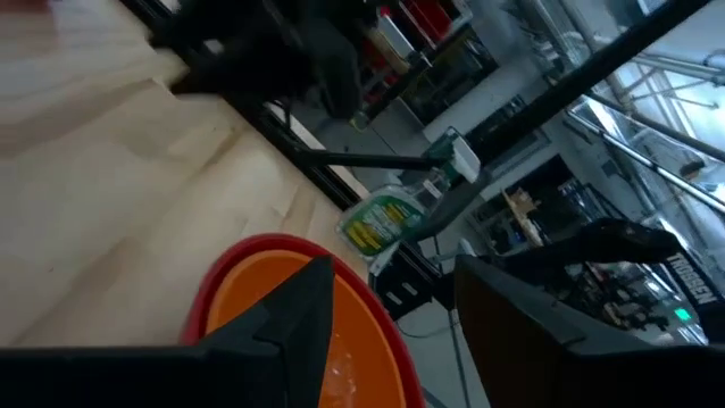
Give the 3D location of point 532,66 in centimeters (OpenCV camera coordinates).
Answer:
(233.4, -189.0, 502.9)

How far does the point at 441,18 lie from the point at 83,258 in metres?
3.792

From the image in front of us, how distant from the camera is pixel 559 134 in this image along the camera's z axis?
5.056 meters

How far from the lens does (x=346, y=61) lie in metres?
0.197

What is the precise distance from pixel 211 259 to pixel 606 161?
551.7 centimetres

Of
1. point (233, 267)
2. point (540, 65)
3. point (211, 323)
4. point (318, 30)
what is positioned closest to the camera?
point (318, 30)

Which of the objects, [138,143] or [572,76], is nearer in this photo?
[138,143]

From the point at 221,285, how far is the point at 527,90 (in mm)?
5643

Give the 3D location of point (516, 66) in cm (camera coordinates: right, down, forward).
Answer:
(213.7, -190.9, 508.6)

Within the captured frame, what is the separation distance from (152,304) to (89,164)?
0.162 m

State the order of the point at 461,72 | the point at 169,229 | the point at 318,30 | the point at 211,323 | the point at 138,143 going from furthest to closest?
the point at 461,72 → the point at 138,143 → the point at 169,229 → the point at 211,323 → the point at 318,30

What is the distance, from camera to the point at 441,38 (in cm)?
357.2

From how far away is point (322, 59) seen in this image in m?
0.191

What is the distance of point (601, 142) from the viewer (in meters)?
4.797

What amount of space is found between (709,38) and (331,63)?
409.3 centimetres

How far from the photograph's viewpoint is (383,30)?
251.3 cm

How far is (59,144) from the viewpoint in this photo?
1.189 ft

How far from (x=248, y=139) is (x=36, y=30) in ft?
0.970

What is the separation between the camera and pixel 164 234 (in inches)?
15.54

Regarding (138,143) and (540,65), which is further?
(540,65)

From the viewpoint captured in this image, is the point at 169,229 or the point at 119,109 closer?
the point at 169,229

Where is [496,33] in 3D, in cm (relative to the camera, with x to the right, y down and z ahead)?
(182.3, -232.8, 500.7)

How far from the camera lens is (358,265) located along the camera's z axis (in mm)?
682
